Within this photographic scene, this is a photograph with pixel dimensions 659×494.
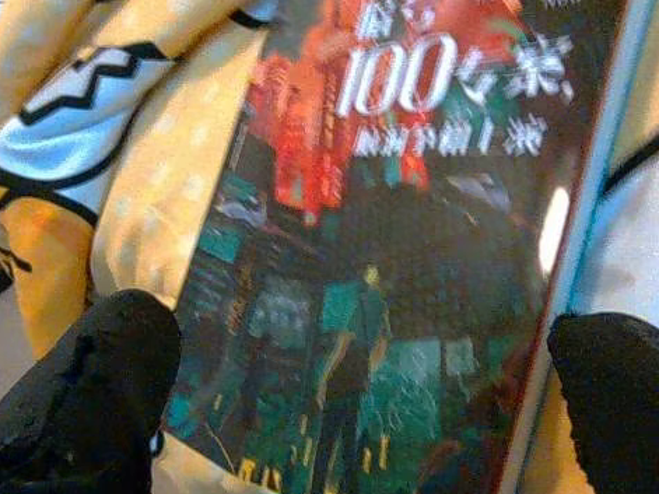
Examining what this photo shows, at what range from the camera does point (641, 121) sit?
0.452 feet

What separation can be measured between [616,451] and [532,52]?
0.11 meters

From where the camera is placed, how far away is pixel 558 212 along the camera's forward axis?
13.5cm

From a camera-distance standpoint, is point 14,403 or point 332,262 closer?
point 14,403

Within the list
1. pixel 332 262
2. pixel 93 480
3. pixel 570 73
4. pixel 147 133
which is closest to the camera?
pixel 93 480

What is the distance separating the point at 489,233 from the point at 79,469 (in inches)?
4.37

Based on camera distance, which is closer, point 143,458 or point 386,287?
point 143,458

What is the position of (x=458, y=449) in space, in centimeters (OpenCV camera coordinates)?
(3.0, 4.8, 13.3)

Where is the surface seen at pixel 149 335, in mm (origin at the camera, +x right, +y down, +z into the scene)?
(-29, 14, 90)

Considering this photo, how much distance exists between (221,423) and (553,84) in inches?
5.70

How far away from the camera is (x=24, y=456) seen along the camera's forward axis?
59mm

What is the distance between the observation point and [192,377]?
20.7 centimetres

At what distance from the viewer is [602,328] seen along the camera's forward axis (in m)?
0.09

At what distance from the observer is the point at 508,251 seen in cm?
14.0

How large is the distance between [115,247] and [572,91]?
22.1cm

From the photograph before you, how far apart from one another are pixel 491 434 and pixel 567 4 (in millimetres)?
109

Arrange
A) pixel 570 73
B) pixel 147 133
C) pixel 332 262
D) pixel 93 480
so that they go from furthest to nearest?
pixel 147 133 → pixel 332 262 → pixel 570 73 → pixel 93 480

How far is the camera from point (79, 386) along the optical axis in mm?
70

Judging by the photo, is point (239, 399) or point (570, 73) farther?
point (239, 399)

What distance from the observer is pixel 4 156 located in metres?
0.29

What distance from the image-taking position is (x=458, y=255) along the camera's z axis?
0.490ft

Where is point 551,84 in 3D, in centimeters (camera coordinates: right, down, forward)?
(5.6, -4.1, 14.5)

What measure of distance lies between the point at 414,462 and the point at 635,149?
0.304ft
